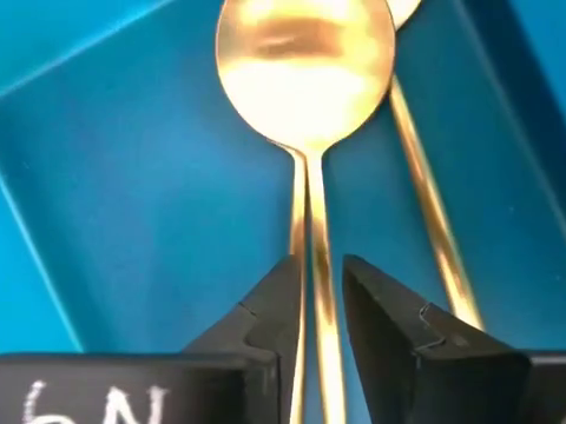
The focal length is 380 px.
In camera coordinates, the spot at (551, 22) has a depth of 3.6 inches.
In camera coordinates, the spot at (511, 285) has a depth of 4.8 inches.
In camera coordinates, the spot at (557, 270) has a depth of 4.7 inches.
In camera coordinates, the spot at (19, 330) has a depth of 5.8 inches.
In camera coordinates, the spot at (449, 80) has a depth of 4.7 inches.
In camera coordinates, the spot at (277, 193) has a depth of 5.2 inches.
